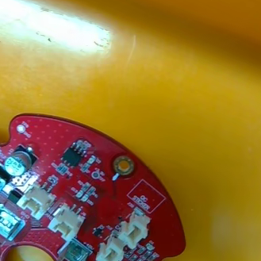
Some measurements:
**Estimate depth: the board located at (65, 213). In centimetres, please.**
Roughly 9.6 centimetres from the viewpoint.

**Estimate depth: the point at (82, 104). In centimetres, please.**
Around 10.2 centimetres.

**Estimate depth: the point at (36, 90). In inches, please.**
Somewhere near 3.9 inches.

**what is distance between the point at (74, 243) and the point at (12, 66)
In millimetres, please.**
It's about 60 millimetres.

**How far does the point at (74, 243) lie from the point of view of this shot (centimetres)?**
Roughly 10.0 centimetres from the viewpoint.

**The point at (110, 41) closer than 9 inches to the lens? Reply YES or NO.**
YES

